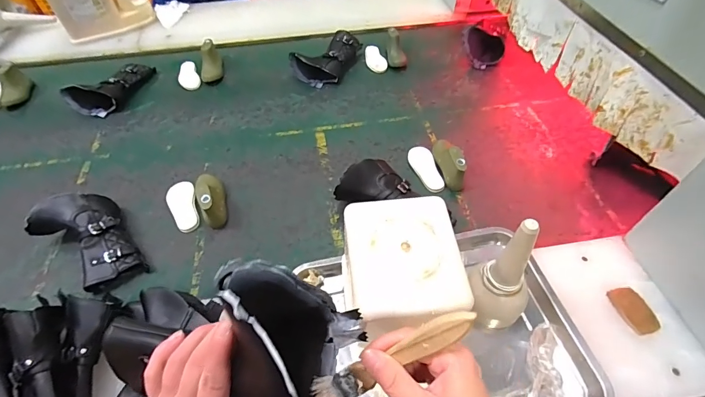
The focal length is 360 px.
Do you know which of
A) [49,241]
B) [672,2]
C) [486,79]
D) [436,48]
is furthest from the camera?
[436,48]

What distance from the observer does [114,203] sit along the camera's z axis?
0.715 metres

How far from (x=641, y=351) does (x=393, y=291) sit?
0.394 meters

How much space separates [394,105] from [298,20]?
0.516 m

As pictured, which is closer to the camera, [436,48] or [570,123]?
[570,123]

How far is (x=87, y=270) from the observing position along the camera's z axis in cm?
62.2

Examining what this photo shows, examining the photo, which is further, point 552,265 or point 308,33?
point 308,33

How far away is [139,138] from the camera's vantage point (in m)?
0.890

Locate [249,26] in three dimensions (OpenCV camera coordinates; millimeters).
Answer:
(-326, -544, 1151)

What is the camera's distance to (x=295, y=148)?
84.5 centimetres

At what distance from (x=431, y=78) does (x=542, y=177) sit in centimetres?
41.6

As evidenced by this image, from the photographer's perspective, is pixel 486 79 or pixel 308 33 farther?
pixel 308 33

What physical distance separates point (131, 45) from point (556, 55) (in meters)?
1.190

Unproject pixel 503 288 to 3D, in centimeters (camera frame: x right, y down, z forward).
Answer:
(20.2, 12.0, 48.7)

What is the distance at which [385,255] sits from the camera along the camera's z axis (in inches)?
16.40

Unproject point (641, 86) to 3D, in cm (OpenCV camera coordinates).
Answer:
(44.9, -17.4, 56.5)

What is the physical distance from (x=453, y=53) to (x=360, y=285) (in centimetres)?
91.0

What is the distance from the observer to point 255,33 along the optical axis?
1.148 meters

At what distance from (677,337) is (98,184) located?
1077 millimetres

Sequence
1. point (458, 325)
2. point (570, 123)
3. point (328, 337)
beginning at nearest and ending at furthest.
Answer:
point (458, 325)
point (328, 337)
point (570, 123)

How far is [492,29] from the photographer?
1091 mm

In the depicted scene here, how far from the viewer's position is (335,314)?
0.274m

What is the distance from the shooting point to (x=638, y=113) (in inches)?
22.78
